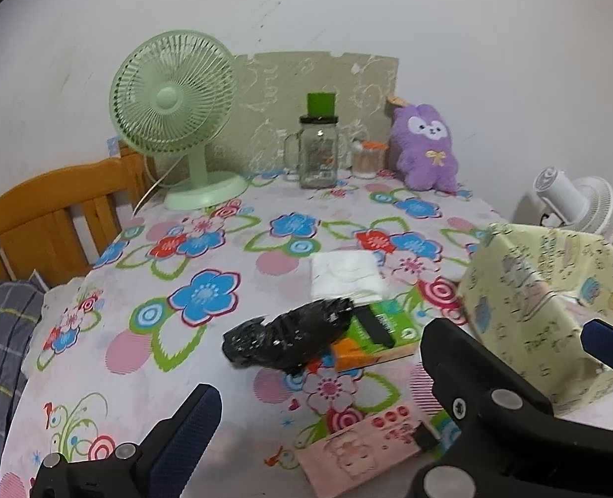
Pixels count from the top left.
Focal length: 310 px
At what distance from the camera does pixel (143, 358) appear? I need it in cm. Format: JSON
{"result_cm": 24.3}
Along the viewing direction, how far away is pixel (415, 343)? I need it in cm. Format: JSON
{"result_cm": 22.4}
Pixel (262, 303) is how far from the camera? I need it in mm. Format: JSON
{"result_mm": 304}
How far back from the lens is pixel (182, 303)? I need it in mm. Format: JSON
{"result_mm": 308}
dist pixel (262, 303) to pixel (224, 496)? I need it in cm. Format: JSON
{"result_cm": 19.0}
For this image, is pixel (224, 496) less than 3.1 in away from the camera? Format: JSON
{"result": false}
